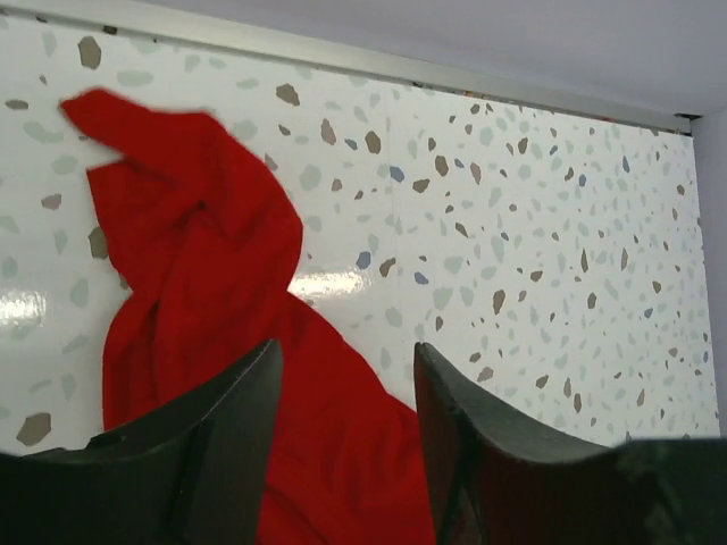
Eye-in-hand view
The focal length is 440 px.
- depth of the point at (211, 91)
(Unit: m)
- 0.307 meters
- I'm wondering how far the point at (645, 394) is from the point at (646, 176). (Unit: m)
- 0.271 meters
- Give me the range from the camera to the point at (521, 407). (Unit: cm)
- 43.1 centimeters
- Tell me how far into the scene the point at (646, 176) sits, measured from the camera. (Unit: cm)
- 55.5 centimeters
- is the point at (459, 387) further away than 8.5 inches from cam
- no
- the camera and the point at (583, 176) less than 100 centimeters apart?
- yes
